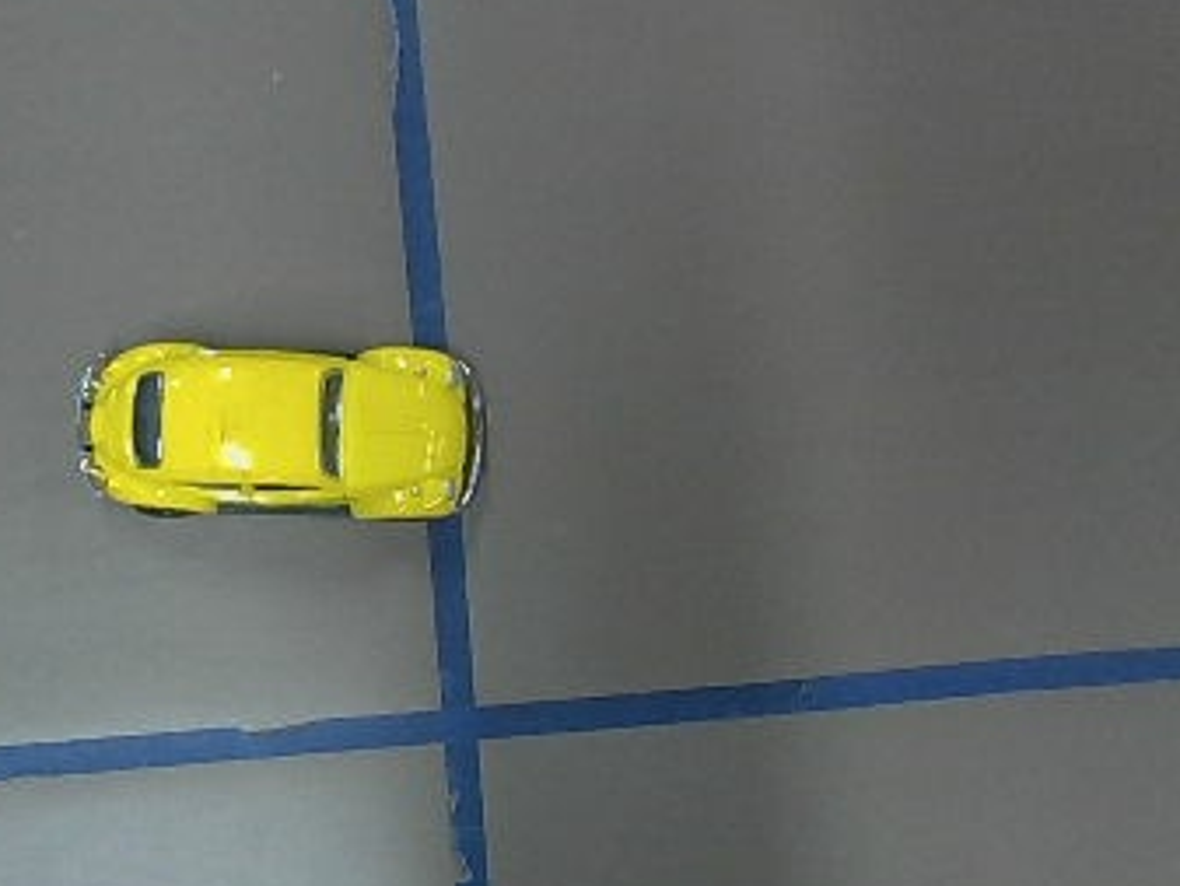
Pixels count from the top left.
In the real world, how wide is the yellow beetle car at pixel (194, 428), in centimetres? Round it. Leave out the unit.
4
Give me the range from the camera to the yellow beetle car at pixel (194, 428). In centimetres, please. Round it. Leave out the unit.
45
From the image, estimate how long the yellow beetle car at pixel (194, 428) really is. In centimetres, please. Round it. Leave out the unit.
11
